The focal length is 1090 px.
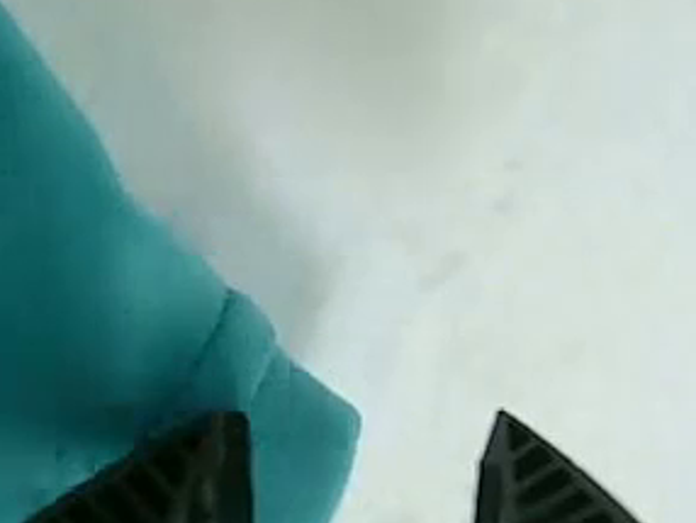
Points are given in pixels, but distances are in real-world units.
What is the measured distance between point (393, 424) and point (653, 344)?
0.046m

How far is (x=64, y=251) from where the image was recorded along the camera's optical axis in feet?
0.469

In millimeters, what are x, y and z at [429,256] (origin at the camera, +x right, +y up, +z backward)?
(13, 1, -172)

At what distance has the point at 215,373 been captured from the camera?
149 millimetres

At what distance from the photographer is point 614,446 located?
0.184 m

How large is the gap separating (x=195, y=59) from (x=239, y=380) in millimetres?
48

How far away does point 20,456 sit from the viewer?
0.482 ft

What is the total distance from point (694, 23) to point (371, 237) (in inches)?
2.42

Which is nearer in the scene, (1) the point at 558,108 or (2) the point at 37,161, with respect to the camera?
(2) the point at 37,161

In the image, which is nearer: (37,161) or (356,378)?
(37,161)

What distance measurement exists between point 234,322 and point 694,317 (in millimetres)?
80

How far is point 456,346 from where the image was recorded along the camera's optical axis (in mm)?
175

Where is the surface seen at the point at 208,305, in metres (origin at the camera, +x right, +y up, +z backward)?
(-0.019, -0.006, -0.151)

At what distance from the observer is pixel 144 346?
0.480 feet

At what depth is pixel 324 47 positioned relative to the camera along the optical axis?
0.538ft

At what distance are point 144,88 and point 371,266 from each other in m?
0.043

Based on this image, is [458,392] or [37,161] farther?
[458,392]

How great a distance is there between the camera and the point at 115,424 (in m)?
0.148

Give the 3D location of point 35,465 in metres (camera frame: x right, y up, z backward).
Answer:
(-0.043, -0.028, -0.147)

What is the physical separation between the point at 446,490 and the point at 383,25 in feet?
0.244

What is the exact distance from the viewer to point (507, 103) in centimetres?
17.1
